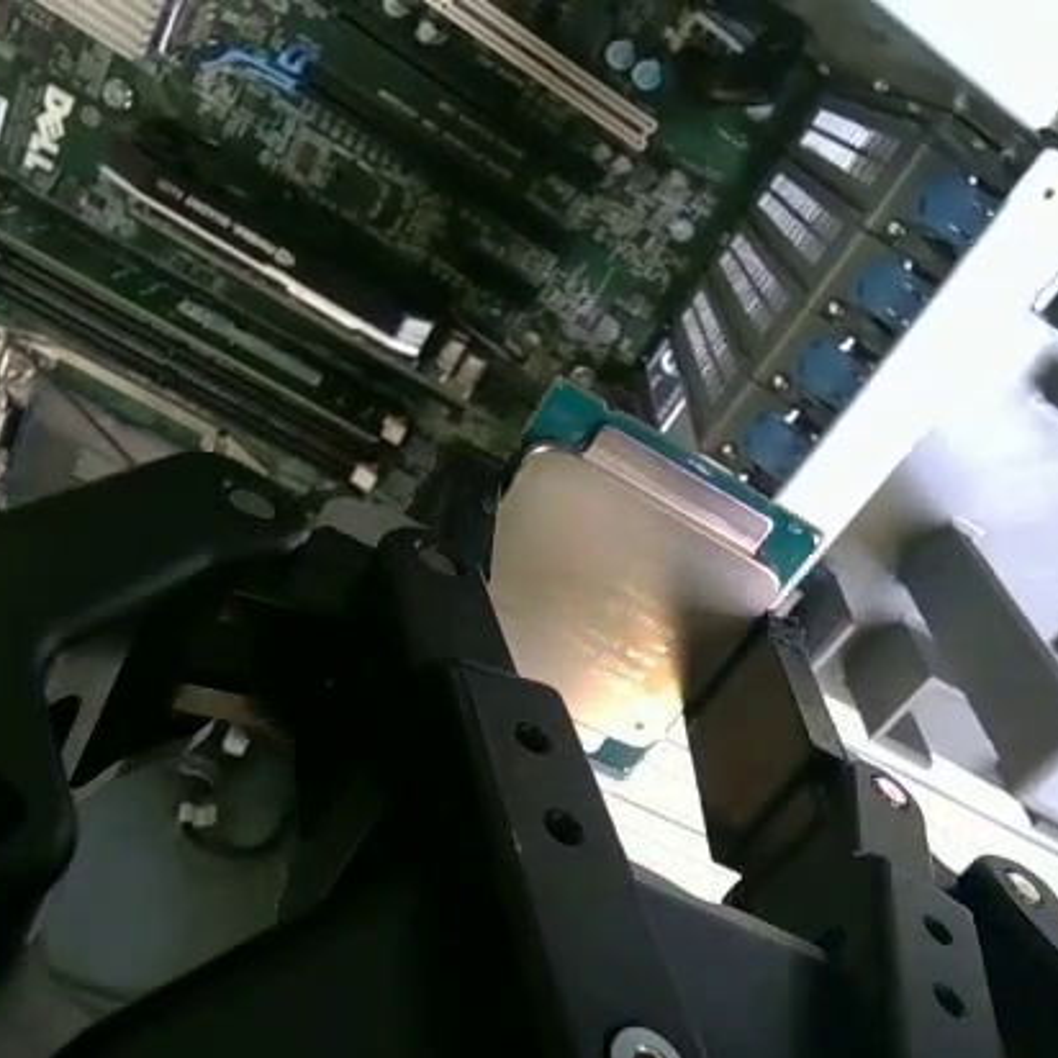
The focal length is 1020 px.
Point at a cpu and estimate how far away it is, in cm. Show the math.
Position in the image: (635, 579)
Opposite edges: (512, 473), (724, 661)
Size in pixels = √((724 - 512)² + (661 - 473)²) = 283 px
Real size ≈ 4.2 cm
Depth = focal length × real size / size in pixels = 1020 × 4.2 / 283 = 15.1 cm
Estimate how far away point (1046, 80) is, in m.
0.172
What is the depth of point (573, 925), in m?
0.070
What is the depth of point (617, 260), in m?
0.329
